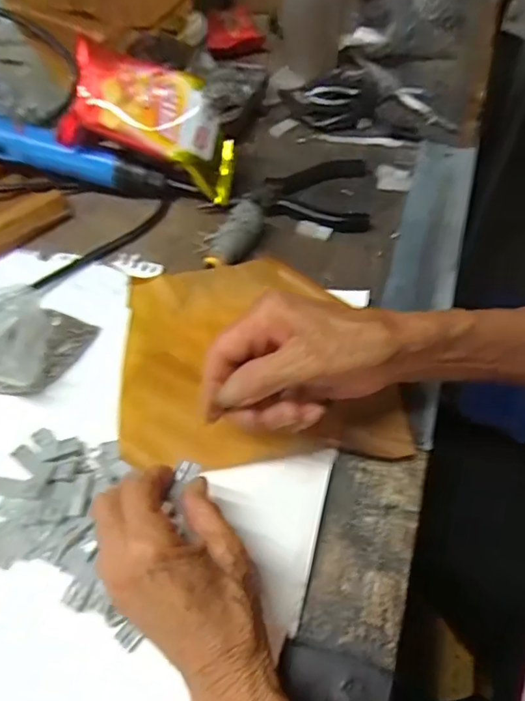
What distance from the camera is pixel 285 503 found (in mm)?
310

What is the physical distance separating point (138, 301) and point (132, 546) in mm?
233

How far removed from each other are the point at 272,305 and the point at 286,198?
0.253 metres

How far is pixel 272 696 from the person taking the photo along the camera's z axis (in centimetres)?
19.7

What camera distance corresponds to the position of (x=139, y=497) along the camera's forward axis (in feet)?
0.779

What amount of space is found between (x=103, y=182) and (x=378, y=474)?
0.378m

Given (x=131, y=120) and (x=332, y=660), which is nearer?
(x=332, y=660)

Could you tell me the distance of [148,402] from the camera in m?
0.353

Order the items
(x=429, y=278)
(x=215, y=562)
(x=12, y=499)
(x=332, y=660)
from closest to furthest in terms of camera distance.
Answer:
(x=215, y=562)
(x=332, y=660)
(x=12, y=499)
(x=429, y=278)

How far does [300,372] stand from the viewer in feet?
0.878

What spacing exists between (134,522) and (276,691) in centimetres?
9.7

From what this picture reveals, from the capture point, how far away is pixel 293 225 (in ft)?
1.620

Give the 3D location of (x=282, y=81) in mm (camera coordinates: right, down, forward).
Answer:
(23, -298, 654)

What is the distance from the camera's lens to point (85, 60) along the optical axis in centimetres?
49.4

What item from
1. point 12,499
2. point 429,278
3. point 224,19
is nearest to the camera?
point 12,499

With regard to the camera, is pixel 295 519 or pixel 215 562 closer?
pixel 215 562

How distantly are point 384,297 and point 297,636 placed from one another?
0.275 m

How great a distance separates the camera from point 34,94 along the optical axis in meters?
0.693

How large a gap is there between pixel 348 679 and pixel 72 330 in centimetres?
31.3

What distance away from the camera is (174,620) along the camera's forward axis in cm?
20.7

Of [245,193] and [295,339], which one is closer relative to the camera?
[295,339]

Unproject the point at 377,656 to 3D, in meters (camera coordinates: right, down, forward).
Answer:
(0.064, 0.169, 0.256)

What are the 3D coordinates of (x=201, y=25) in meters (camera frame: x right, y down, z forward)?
(-0.060, -0.309, 0.571)
